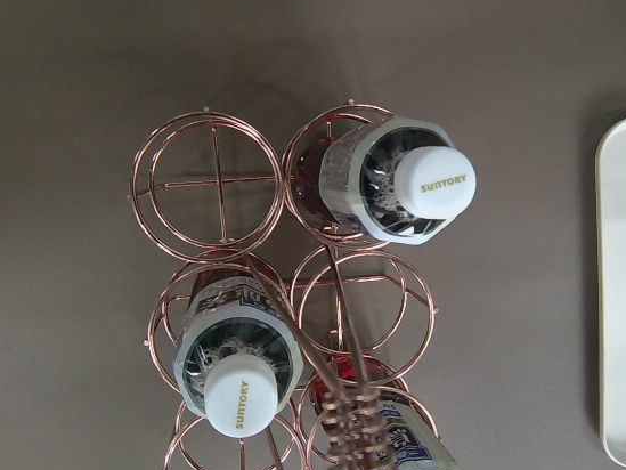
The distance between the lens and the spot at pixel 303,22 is 16 inches.
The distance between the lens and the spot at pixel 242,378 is 9 inches.
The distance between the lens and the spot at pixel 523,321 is 18 inches.
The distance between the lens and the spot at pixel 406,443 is 13 inches.
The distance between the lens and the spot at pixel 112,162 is 17 inches.
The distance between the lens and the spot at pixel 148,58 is 16 inches.
